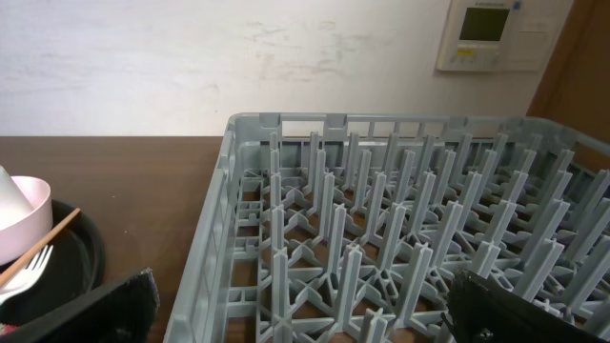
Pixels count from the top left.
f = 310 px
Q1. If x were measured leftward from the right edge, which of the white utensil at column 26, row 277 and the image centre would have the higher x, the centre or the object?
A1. the object

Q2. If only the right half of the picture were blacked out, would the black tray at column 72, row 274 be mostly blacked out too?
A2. no

